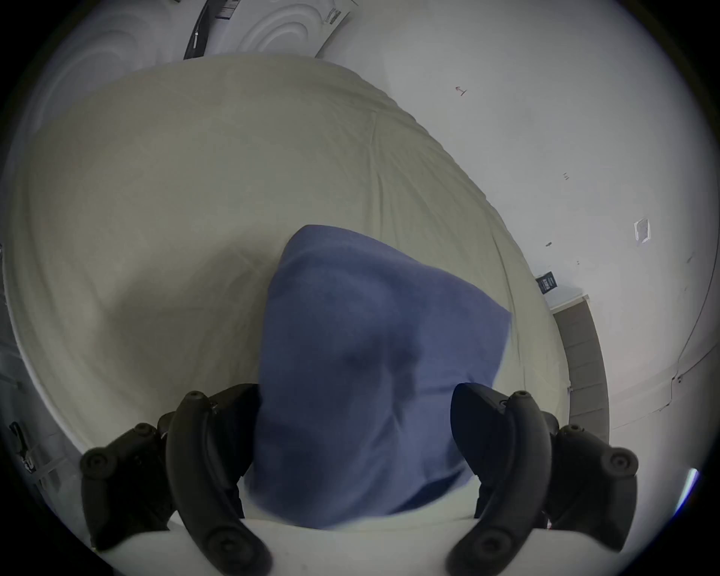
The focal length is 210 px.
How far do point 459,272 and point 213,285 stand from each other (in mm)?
337

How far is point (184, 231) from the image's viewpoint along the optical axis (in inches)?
4.46

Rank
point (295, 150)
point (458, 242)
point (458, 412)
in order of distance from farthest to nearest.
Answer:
point (458, 242) → point (295, 150) → point (458, 412)

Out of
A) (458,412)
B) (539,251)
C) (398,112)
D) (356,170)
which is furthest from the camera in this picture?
(539,251)

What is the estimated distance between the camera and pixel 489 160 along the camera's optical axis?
2.586 ft

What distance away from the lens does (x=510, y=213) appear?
936 mm

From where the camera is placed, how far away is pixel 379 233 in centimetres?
23.8

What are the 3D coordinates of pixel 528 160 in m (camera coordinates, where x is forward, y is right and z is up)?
(0.698, 0.819, 0.626)

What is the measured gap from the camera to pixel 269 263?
148 mm

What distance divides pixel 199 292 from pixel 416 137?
28.13 inches

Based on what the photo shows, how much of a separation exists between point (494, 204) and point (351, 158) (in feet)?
3.39

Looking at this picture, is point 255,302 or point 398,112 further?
point 398,112

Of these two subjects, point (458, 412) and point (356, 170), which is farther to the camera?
point (356, 170)

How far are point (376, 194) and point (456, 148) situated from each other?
892mm

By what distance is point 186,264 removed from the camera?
4.31 inches

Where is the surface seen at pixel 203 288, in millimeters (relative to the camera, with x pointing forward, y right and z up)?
(113, -100, 0)

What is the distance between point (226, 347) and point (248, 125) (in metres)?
0.24

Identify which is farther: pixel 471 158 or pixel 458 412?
pixel 471 158

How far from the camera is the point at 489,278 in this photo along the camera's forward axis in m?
0.41

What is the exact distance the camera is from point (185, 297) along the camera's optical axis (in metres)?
0.10

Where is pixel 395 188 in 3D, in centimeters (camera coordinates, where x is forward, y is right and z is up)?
(30.0, 5.3, 15.3)

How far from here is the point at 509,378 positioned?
1.090ft

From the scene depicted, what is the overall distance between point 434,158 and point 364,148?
15.07 inches
